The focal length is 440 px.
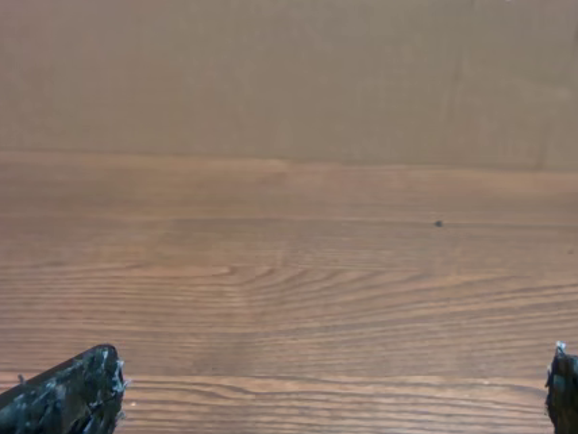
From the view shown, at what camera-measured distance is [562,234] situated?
17.54 inches

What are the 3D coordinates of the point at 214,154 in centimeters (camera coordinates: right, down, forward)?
(-10.3, -8.8, 63.8)

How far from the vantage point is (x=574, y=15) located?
1.653 feet

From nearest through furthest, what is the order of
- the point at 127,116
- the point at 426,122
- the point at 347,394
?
the point at 347,394
the point at 426,122
the point at 127,116

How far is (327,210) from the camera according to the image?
50.0 centimetres

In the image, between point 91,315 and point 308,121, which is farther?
point 308,121

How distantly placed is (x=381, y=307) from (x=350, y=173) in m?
0.264

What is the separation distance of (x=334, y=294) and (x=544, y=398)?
17.4cm

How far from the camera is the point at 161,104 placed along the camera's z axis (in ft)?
2.007

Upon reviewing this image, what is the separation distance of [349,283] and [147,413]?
0.605ft

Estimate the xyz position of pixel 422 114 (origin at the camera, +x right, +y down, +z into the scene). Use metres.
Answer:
(0.182, -0.140, 0.581)

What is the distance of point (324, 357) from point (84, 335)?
0.178m

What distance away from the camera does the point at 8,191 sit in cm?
54.7

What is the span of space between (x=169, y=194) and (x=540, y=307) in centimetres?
41.3

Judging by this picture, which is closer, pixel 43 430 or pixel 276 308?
pixel 43 430

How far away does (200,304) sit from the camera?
1.203 feet

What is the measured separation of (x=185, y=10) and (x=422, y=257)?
1.344 ft

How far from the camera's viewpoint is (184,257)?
1.398 feet

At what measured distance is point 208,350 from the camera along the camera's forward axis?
32.4 cm

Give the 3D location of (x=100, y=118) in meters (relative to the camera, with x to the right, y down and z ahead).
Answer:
(-0.252, -0.134, 0.629)

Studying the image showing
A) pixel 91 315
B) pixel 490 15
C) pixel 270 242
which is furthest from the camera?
pixel 490 15

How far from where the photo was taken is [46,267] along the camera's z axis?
1.367 ft

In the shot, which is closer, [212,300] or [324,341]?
[324,341]
